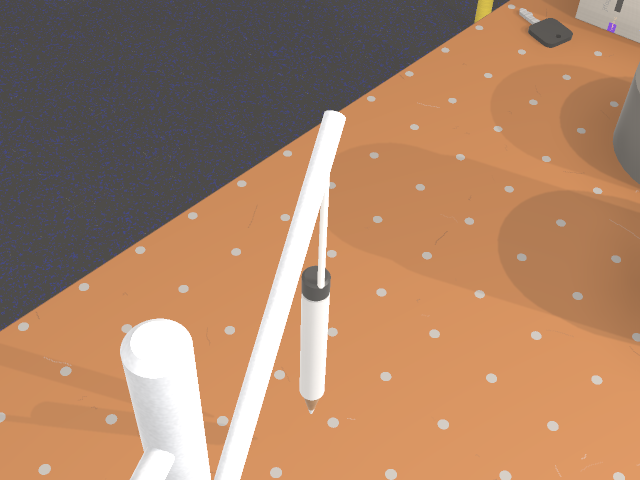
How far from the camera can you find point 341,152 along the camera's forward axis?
1.775 feet

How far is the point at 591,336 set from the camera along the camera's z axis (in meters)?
0.459

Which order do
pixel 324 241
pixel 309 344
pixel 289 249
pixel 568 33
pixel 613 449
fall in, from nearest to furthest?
pixel 289 249 → pixel 324 241 → pixel 309 344 → pixel 613 449 → pixel 568 33

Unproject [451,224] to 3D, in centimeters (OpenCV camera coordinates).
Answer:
(7.2, -0.9, 50.6)

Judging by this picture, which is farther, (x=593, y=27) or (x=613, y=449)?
(x=593, y=27)

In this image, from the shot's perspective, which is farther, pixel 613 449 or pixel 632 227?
pixel 632 227

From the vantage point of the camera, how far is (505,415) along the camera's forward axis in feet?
1.405

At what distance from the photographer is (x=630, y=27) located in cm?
61.4

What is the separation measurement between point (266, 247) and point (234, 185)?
0.050 metres

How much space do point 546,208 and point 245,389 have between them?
312 mm

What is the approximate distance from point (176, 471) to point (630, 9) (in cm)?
52.3

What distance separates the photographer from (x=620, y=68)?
1.969ft

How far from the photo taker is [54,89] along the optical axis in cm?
165.0

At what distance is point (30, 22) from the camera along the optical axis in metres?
1.777

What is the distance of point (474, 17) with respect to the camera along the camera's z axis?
1.827m

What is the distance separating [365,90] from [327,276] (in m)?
1.380

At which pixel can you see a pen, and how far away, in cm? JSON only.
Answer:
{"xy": [313, 335], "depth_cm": 34.2}

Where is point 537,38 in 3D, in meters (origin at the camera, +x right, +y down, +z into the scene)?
(0.146, -0.135, 0.616)
